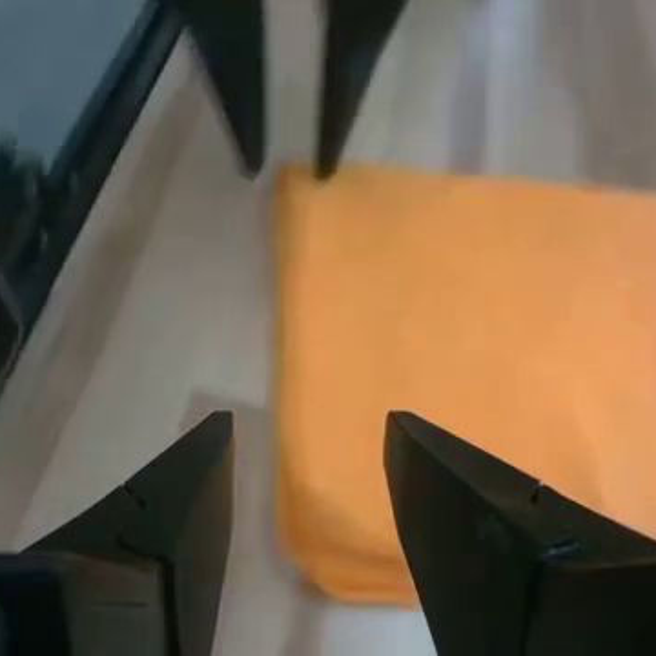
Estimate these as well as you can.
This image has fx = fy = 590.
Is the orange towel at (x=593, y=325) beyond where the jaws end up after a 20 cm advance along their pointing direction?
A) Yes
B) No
B
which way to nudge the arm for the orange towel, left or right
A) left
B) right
B
